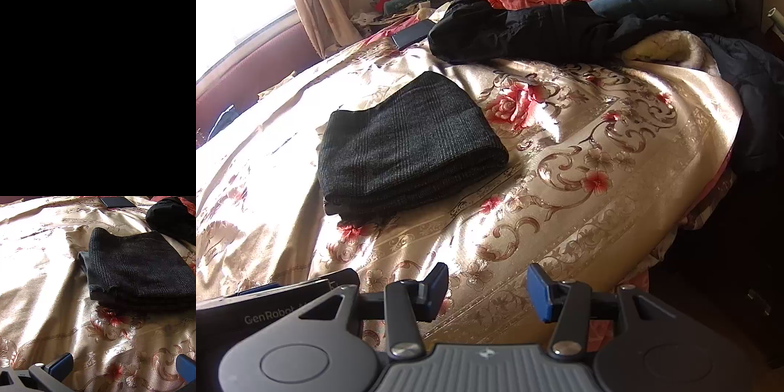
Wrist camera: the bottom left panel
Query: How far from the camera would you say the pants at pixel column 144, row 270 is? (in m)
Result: 0.267m
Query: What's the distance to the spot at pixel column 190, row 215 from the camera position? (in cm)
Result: 41.1cm
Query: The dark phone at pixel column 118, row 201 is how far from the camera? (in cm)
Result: 82.0cm
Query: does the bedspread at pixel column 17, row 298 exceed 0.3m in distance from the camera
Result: No
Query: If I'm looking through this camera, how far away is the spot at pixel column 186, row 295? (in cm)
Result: 23.6cm
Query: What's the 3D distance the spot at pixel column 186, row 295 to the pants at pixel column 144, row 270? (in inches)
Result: 3.4in
